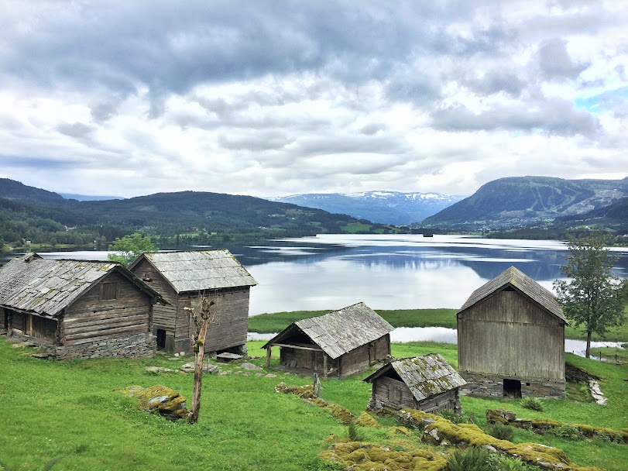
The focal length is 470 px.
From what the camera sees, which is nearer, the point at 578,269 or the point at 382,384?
the point at 382,384

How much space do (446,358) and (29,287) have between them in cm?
3738

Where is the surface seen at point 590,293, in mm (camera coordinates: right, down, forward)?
(31496, 6573, 53625)

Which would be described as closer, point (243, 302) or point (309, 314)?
point (243, 302)

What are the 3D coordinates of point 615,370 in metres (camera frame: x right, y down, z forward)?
(28.13, 12.59, 43.84)

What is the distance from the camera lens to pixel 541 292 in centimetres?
4088

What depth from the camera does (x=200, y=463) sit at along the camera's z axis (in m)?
14.2

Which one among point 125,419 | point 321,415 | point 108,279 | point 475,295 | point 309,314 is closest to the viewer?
point 125,419

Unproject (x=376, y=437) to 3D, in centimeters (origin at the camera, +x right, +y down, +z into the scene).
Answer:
(244, 785, 1833)

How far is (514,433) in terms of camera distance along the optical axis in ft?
73.7

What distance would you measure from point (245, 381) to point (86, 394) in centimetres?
1402

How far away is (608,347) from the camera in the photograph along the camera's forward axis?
61.3 meters

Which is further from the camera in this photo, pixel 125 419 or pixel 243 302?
pixel 243 302

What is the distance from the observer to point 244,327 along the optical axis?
44688 millimetres

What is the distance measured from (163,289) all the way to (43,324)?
1014cm

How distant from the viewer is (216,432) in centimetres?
1791

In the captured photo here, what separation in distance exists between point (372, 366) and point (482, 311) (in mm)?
11928

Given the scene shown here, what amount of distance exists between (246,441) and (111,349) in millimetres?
19689

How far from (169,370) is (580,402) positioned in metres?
29.1

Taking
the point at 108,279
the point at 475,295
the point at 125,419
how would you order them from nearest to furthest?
the point at 125,419 → the point at 108,279 → the point at 475,295

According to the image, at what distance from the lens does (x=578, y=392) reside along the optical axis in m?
36.7

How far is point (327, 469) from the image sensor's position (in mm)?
14281

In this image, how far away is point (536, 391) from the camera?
3488 centimetres
